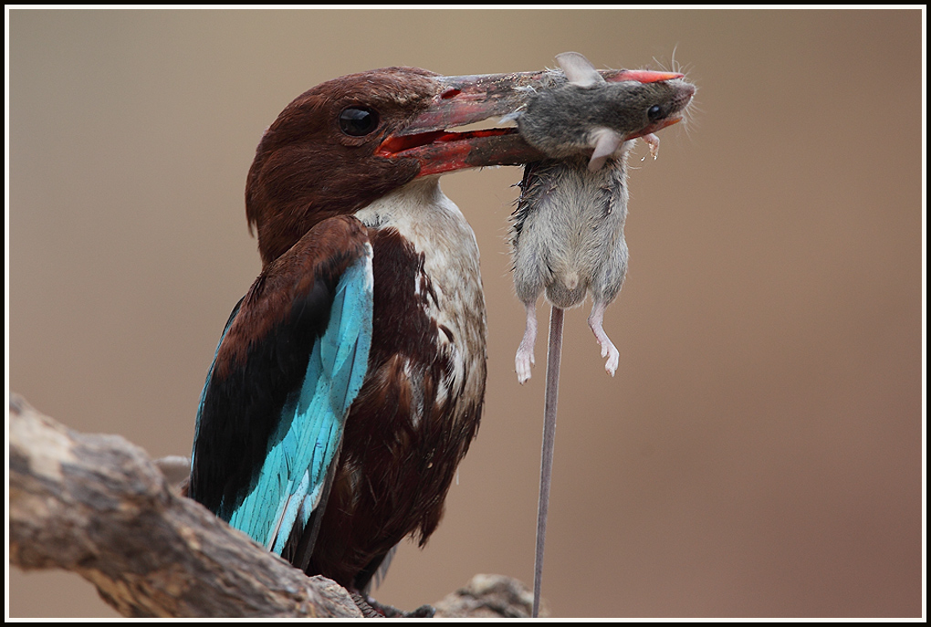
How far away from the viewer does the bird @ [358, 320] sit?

Approximately 30.4 cm

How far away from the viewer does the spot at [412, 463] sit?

Approximately 32.2 cm

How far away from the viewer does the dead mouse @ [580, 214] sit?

Approximately 31.5 cm

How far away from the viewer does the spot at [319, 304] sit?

Approximately 30.7 cm

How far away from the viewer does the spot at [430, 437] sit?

Approximately 32.2 cm

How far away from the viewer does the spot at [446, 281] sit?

Approximately 32.3 cm

